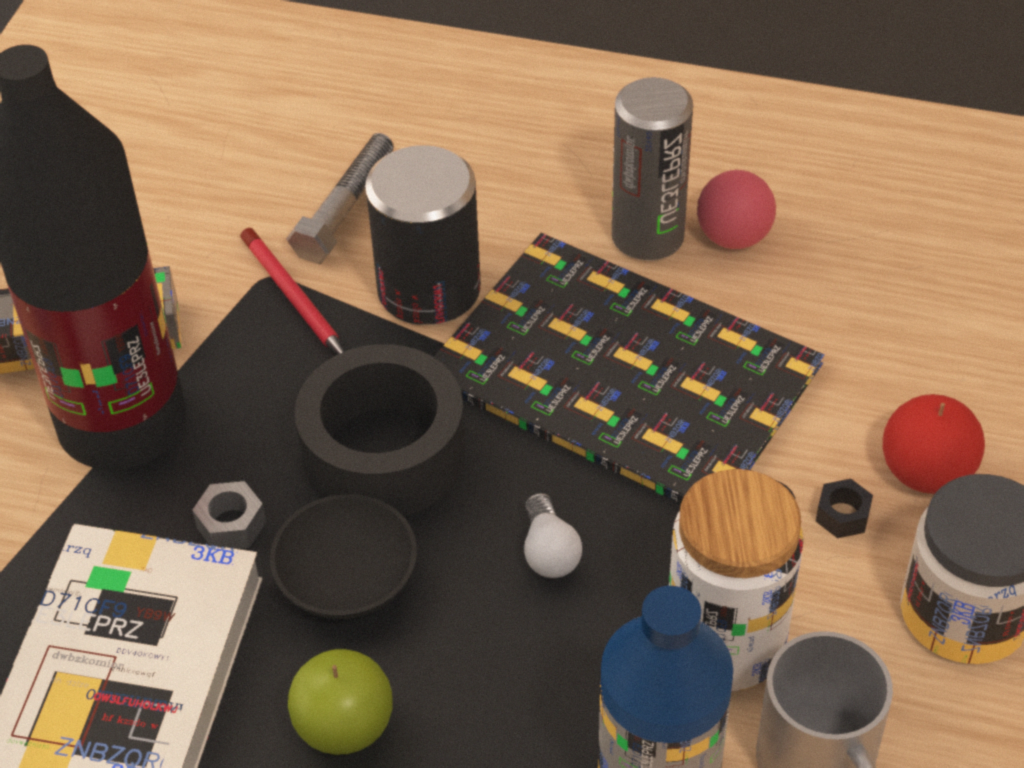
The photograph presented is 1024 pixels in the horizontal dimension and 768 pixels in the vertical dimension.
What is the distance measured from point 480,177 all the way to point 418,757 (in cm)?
49.2

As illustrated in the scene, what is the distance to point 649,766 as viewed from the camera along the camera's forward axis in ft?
3.32

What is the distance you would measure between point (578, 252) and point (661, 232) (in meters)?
0.06

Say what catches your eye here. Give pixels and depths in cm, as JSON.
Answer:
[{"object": "jar", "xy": [969, 571], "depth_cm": 107.3}]

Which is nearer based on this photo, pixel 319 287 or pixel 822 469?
pixel 822 469

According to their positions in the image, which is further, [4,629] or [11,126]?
[4,629]

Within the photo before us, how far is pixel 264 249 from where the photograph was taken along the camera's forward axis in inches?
53.70

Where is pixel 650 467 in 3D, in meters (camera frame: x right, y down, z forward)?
(0.090, 0.054, 1.230)

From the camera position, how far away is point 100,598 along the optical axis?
115.0 centimetres

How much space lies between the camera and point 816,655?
1078 mm

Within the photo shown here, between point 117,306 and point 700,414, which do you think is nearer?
point 117,306

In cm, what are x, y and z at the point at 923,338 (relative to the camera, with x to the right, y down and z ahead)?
(28.6, -3.2, 131.1)

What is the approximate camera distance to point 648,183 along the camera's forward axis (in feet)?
4.27

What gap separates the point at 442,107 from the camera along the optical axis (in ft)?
4.85

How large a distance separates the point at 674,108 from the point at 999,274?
273 millimetres

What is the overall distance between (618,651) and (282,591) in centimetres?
25.8

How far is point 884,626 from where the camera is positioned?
1160mm

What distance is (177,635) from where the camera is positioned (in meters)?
1.13
